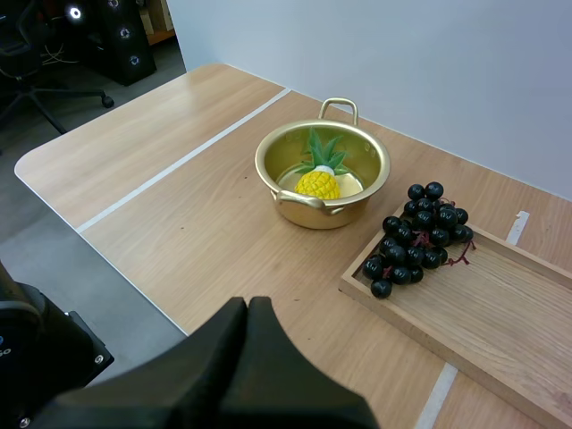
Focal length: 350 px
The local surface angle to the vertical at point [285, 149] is 11°.
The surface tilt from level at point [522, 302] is 1°.
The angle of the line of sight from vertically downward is 42°.
